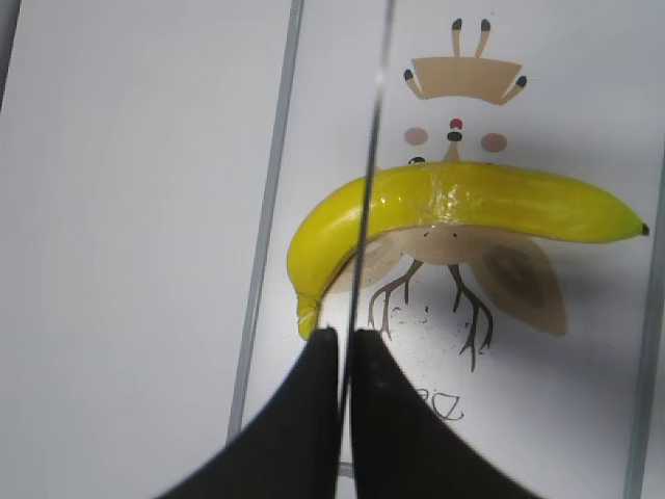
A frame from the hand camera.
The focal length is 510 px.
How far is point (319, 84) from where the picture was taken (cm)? 31.1 centimetres
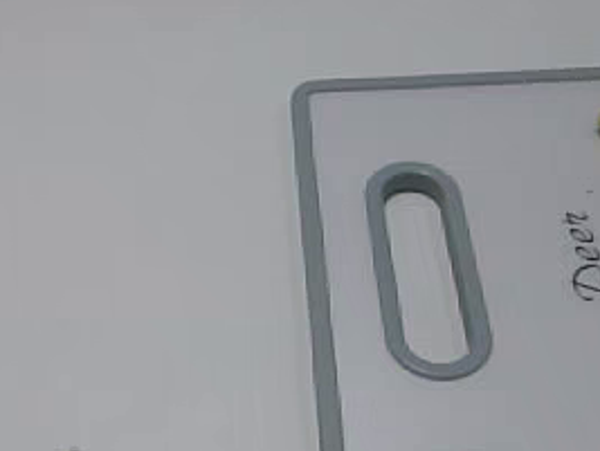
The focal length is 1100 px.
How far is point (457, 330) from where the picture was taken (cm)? 43.0 centimetres
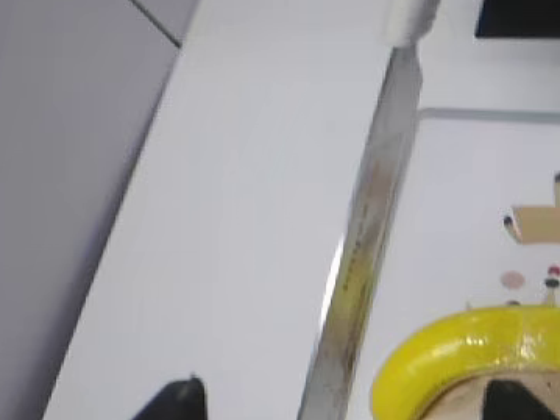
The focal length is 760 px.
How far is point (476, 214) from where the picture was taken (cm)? 45.6 centimetres
